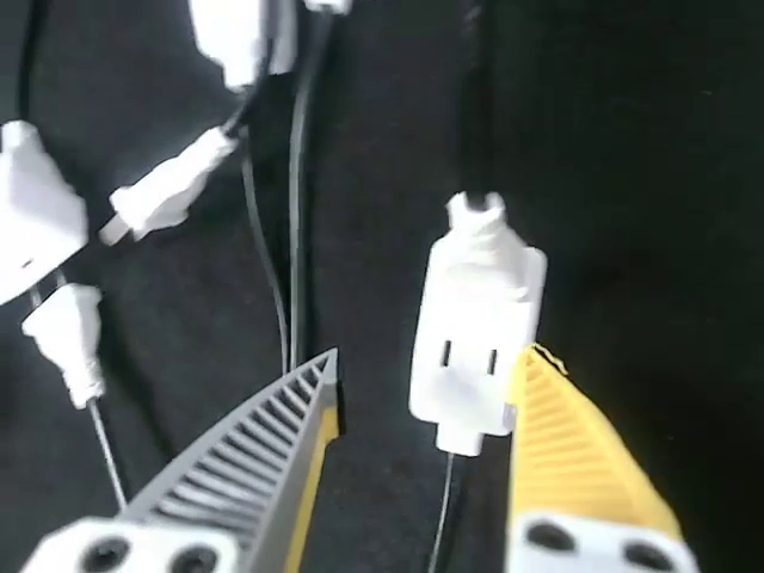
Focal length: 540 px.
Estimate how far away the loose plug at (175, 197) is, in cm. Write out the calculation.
Real size ≈ 1.8 cm
Edge pixels: (155, 167), (187, 215)
Apparent size = sqrt((187 - 155)^2 + (215 - 167)^2) = 58 px
Depth = focal length * real size / apparent size = 540 * 1.8 / 58 = 16.8 cm
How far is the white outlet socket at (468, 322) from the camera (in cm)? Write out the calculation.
Real size ≈ 3.2 cm
Edge pixels: (420, 314), (535, 334)
Apparent size = sqrt((535 - 420)^2 + (334 - 314)^2) = 117 px
Depth = focal length * real size / apparent size = 540 * 3.2 / 117 = 14.8 cm
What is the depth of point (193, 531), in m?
0.07
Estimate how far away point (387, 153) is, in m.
0.17
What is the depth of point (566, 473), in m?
0.09
